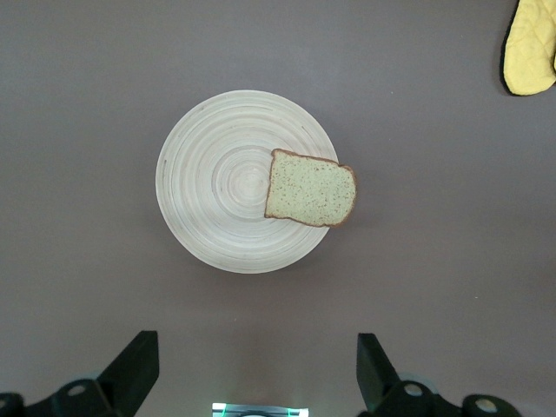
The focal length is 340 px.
**Question:** Give the distance from the end effector fingertips to the bread seen at (311, 190). Answer in a sentence.
**Answer:** The fingertips are 15.4 in from the bread seen at (311, 190).

**Question:** Left or right: where is the plate seen at (213, 168) relative to the jaws? Tell me briefly.
**Answer:** Going by the photo, left.

**Question:** After a 22 in push forward along its pointing axis, is the end effector still shy of the plate seen at (213, 168)?
**Answer:** No.

